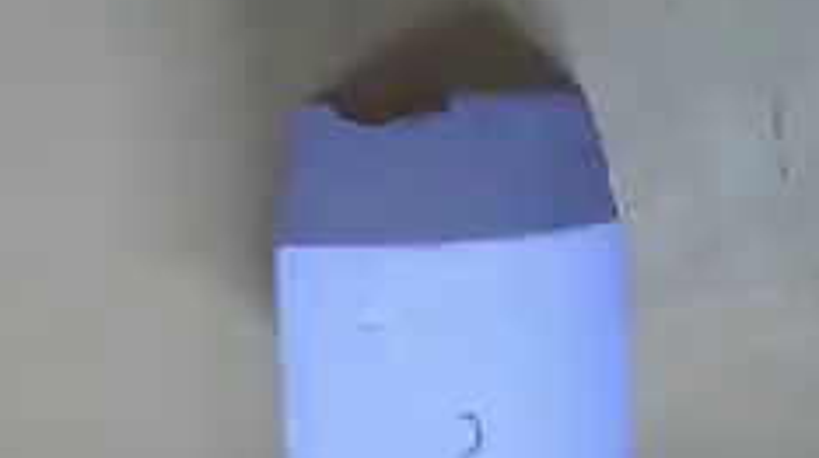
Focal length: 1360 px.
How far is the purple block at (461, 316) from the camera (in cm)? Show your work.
Actual size ≈ 5.6 cm
Endpoints: (282, 327), (625, 306)
Apparent size = sqrt((625 - 282)^2 + (327 - 306)^2) = 344 px
Distance = focal length * actual size / apparent size = 1360 * 5.6 / 344 = 22.1 cm
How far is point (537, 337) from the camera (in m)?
0.22
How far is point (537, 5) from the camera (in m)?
0.27
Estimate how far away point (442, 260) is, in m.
0.21
